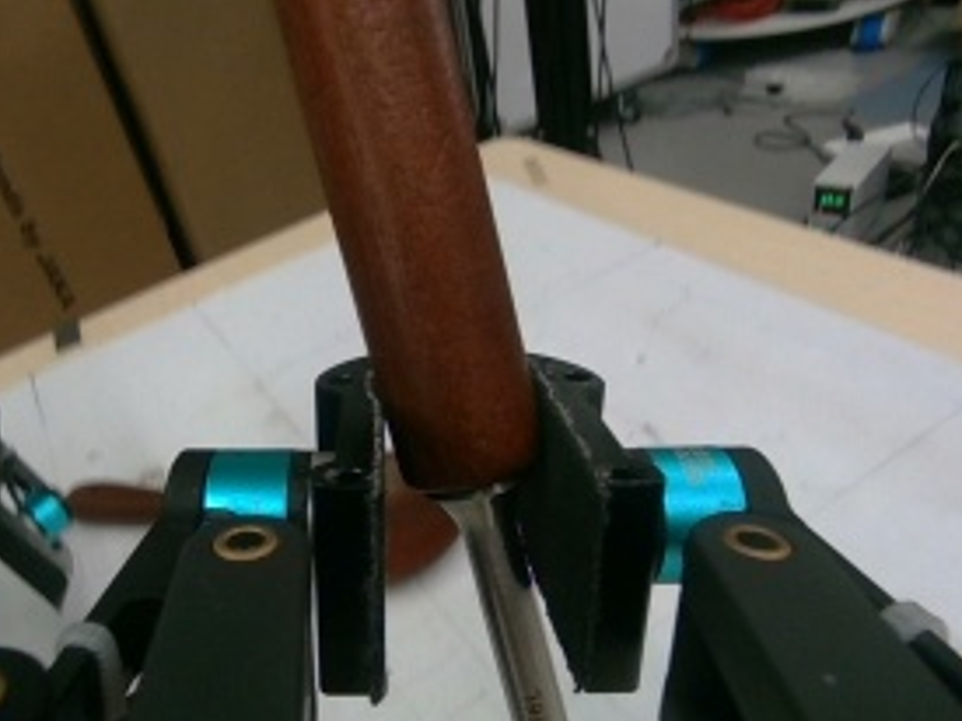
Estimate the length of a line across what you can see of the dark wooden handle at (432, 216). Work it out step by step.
Physical span ≈ 1.8 cm
Edge pixels: (340, 239), (486, 204)
Span in pixels = √((486 - 340)² + (239 - 204)²) = 150 px
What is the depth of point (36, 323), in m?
1.94
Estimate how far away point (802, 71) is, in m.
2.43
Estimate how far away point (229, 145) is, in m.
1.87
